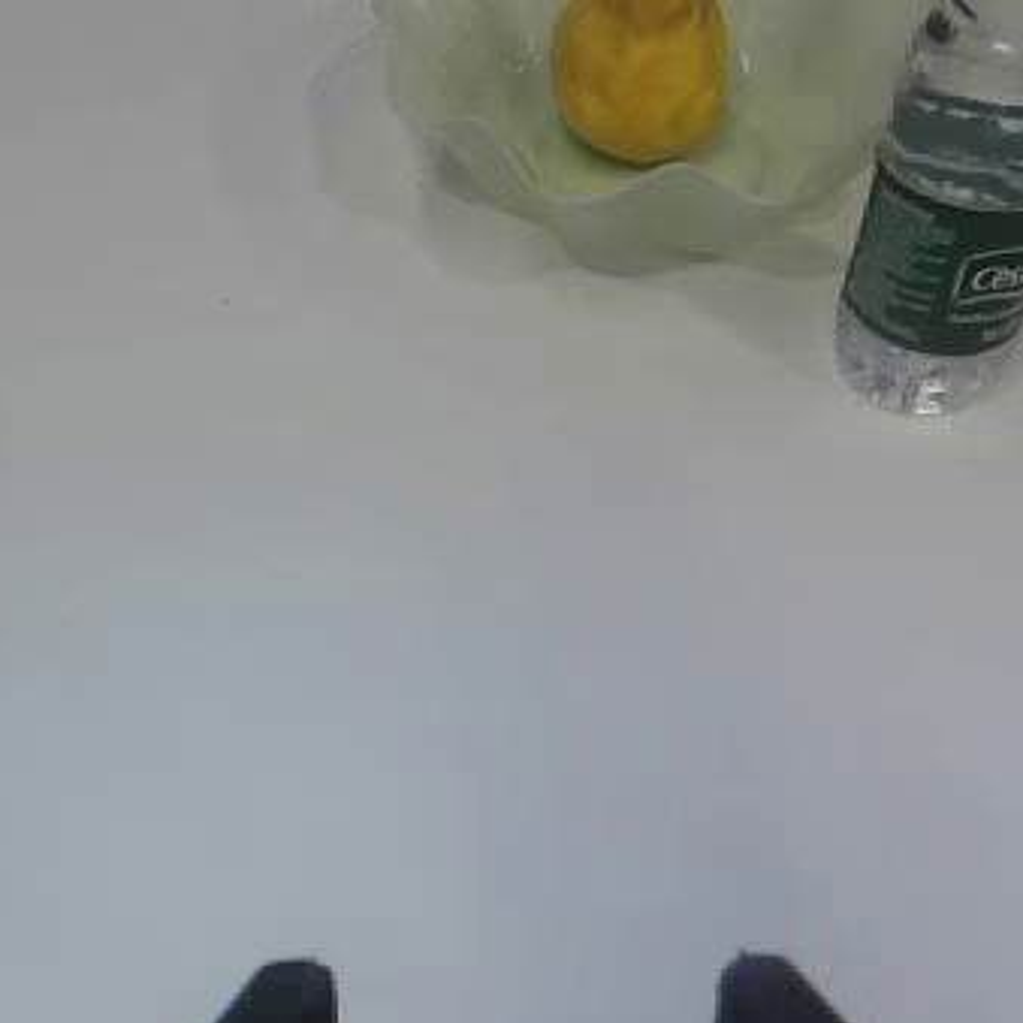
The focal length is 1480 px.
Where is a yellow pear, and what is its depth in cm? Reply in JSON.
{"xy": [638, 61], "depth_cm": 54.2}
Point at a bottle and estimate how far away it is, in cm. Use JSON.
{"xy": [1009, 76], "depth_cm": 41.0}
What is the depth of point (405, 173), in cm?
58.1
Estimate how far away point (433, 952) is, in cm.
36.8
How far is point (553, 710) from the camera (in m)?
0.42
